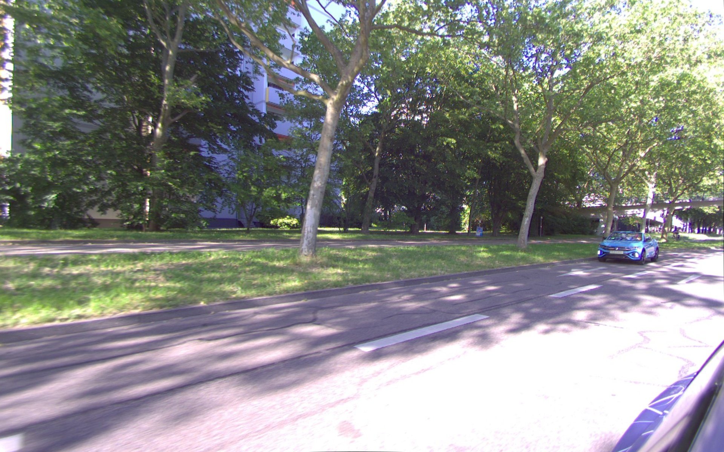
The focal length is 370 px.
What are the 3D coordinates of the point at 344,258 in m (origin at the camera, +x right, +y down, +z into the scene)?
(-0.40, 1.10, 11.45)

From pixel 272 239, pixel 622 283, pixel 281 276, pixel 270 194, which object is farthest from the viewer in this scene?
pixel 270 194

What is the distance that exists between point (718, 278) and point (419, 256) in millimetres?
9201

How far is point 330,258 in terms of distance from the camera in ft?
35.9

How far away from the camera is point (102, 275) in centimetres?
749

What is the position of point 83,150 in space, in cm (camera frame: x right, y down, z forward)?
(-1188, -296, 1626)

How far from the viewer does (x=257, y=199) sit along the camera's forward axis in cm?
1916

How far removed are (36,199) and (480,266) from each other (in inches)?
664

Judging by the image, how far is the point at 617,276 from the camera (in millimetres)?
11897

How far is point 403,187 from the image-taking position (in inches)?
1095

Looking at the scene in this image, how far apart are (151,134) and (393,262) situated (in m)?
13.4

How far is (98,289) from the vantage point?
646 cm

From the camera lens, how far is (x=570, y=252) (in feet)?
59.3

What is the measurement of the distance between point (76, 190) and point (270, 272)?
12.1m

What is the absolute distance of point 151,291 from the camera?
6.78 m

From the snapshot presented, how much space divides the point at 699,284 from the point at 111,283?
14.5 meters

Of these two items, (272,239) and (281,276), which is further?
(272,239)

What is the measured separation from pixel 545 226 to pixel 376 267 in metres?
39.0

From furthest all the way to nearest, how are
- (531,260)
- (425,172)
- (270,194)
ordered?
(425,172)
(270,194)
(531,260)

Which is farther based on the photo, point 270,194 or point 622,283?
point 270,194

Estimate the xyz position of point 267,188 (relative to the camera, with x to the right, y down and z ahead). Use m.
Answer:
(-4.63, -1.65, 19.31)

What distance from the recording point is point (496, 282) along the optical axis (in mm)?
10157
